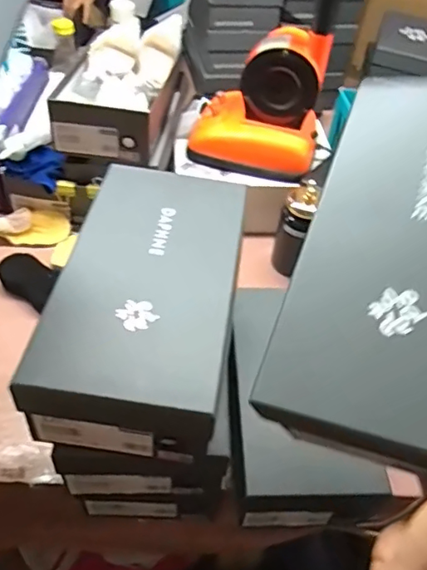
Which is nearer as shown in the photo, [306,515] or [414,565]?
[414,565]

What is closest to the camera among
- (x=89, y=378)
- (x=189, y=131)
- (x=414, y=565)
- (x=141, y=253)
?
(x=414, y=565)

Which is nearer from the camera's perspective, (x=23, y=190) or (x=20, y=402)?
(x=20, y=402)

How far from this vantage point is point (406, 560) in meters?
0.290

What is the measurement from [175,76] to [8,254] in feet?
1.516

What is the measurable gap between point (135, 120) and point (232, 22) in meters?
0.499

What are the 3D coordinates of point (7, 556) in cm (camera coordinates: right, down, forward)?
(-43.7, 57.4, 117.1)

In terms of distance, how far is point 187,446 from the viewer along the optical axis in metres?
0.459

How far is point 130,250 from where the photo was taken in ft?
1.717

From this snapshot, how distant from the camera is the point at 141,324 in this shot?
46.8 cm

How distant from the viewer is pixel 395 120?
46.3 cm

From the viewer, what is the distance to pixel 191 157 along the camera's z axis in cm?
94.5

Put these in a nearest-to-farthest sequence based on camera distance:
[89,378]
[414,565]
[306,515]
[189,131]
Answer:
[414,565] < [89,378] < [306,515] < [189,131]

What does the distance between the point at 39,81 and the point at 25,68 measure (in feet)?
0.145

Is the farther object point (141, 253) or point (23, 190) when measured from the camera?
point (23, 190)

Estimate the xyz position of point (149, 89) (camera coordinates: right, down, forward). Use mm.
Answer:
(-103, -317, 870)

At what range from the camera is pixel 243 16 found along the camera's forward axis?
1152 mm

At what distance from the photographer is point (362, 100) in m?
0.464

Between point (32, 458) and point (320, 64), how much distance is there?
69.8cm

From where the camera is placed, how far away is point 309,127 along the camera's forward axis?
905 mm

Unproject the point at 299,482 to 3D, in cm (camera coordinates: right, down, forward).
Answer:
(9.1, 20.8, 57.5)

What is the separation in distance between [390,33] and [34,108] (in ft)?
3.205

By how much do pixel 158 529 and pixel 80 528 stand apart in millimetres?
102
